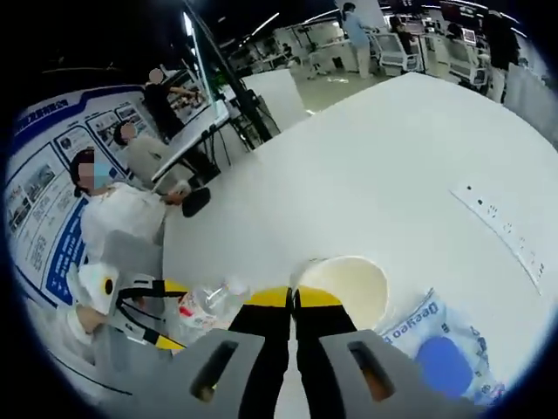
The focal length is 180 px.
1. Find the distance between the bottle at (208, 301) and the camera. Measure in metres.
Around 0.207 m
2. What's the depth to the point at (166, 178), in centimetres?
Around 129.2 cm
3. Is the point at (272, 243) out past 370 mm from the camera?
No
